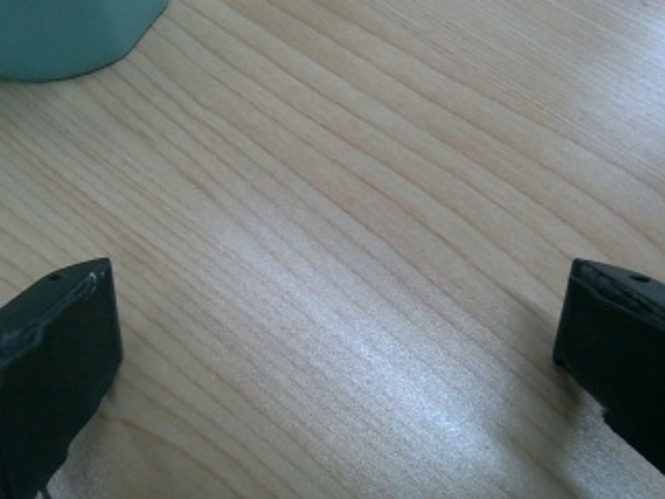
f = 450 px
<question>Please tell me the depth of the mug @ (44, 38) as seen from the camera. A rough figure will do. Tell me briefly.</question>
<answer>About 12 cm.</answer>
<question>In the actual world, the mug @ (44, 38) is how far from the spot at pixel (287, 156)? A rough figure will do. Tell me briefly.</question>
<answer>approx 7 cm</answer>
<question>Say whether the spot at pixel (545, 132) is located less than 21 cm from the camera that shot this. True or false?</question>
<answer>True.</answer>
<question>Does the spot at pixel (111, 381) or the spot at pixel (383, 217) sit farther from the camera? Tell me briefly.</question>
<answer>The spot at pixel (383, 217) is the farther one.</answer>
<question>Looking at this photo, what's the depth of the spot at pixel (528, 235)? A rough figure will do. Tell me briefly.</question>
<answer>It's roughly 11 cm from the lens.</answer>
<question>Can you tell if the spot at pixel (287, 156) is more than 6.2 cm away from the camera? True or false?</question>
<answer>True.</answer>
